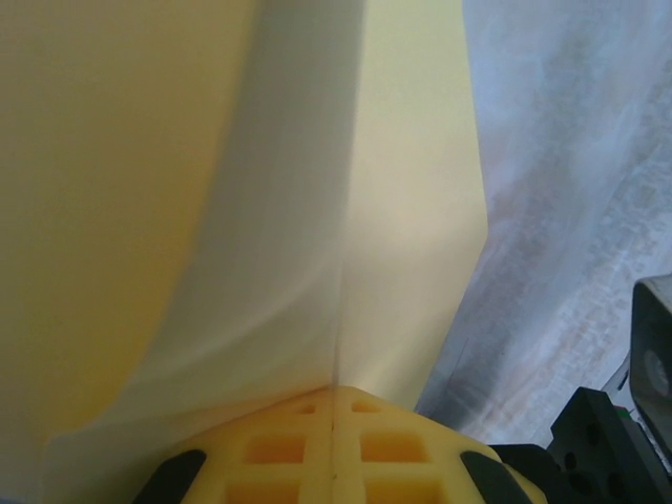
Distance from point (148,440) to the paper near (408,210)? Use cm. 6.3 cm
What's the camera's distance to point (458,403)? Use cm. 15.7 cm
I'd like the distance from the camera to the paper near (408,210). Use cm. 8.6 cm
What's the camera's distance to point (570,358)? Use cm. 26.4 cm
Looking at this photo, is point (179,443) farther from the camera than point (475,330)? Nope
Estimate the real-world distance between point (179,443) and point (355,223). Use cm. 4.8 cm
